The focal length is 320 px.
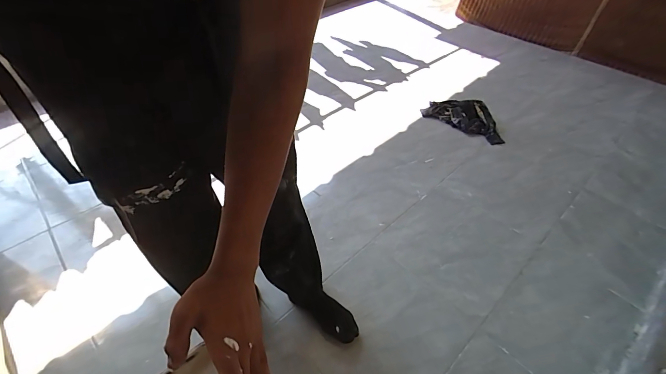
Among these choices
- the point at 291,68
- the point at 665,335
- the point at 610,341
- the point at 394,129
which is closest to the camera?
the point at 291,68

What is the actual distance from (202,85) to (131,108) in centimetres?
10.0

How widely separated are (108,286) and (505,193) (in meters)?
1.429

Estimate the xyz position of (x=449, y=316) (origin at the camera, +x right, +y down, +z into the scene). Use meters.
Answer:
(0.322, 0.358, 0.884)

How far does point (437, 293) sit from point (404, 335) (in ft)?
0.558

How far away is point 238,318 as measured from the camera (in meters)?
0.345

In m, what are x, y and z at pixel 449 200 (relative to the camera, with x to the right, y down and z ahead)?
(0.422, 0.050, 1.159)

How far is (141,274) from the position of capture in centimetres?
99.9

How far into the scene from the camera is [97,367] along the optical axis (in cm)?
81.9

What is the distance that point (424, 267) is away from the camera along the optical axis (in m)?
0.993

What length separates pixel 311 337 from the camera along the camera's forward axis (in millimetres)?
859

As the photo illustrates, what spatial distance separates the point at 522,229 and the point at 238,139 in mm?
1067

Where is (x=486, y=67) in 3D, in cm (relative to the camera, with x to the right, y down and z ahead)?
(91.6, -71.1, 189.8)

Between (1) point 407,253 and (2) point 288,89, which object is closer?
(2) point 288,89

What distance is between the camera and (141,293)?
3.158ft

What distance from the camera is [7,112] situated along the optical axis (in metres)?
1.488

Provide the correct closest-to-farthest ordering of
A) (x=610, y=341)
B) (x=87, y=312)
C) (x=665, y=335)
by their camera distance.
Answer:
(x=665, y=335) < (x=610, y=341) < (x=87, y=312)

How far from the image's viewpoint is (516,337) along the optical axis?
0.848 m

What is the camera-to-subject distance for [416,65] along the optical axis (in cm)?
187.8

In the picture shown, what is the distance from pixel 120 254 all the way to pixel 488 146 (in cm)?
146.4

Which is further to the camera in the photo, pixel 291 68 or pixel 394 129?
pixel 394 129

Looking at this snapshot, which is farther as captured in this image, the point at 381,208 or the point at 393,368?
the point at 381,208

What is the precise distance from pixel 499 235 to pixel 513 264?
10.6 cm
